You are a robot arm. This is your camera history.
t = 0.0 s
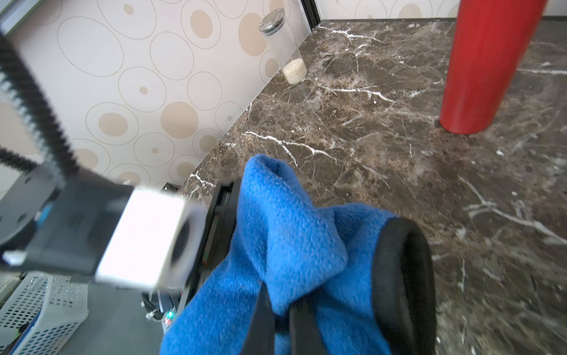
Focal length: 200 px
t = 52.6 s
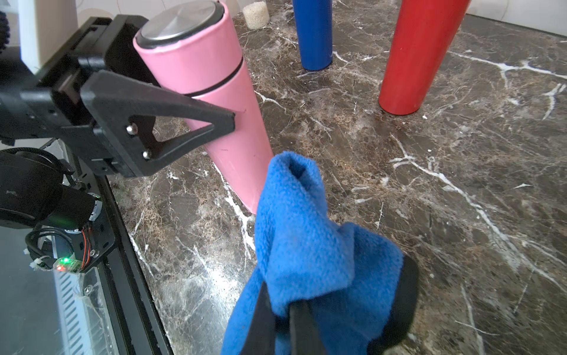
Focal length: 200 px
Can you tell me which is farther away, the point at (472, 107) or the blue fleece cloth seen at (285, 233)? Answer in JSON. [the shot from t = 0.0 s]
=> {"estimate": "point at (472, 107)"}
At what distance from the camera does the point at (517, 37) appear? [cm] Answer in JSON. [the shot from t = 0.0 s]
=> {"estimate_cm": 19.2}
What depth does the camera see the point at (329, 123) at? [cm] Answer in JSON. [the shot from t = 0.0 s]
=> {"estimate_cm": 44.1}
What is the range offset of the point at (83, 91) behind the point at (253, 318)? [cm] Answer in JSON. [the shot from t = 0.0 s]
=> {"estimate_cm": 38.2}
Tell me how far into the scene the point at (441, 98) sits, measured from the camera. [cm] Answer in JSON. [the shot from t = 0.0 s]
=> {"estimate_cm": 34.7}
